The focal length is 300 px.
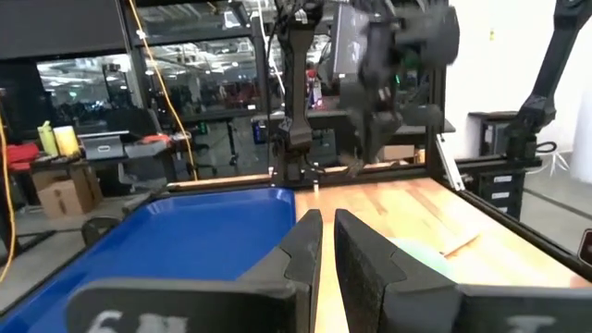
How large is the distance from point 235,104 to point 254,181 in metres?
3.103

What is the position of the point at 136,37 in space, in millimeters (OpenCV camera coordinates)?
(-1831, -1492, 3344)

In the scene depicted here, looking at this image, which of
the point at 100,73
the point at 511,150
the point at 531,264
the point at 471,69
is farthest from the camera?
the point at 100,73

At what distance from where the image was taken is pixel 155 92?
137.53 inches

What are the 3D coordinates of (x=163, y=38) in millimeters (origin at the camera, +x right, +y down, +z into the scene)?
(-1583, -1534, 3470)

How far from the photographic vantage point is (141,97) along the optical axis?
3384 millimetres

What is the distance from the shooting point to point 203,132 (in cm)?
377.6

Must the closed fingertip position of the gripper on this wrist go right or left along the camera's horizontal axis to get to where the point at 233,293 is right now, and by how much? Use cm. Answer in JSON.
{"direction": "left", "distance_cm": 1.8}

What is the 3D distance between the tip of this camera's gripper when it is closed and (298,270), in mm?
49

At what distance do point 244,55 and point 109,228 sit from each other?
11.211 ft

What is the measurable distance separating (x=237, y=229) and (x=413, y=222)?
1.122ft

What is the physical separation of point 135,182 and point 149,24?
1.832 meters

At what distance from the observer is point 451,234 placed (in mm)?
511

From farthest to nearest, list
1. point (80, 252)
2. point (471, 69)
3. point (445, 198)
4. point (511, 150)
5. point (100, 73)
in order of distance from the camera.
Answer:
1. point (100, 73)
2. point (471, 69)
3. point (511, 150)
4. point (445, 198)
5. point (80, 252)

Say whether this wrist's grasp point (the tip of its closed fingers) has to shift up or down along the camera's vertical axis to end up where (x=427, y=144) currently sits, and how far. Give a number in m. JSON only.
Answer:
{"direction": "up", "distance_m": 0.085}

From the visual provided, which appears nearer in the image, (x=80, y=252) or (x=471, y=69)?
(x=80, y=252)

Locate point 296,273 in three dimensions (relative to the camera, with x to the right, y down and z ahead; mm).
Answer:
(0, 21, 60)

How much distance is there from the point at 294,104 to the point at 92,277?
0.508 m

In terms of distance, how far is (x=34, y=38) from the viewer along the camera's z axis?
10.420 feet

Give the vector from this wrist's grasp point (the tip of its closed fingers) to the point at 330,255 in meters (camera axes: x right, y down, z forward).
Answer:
(0.041, 0.120, 0.372)

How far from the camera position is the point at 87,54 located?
3.420 metres

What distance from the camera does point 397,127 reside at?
1.511 ft

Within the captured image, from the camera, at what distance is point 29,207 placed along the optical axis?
12.426 feet

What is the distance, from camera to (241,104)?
3.766m

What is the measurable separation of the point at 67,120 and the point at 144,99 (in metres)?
1.037

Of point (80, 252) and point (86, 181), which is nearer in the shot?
point (80, 252)
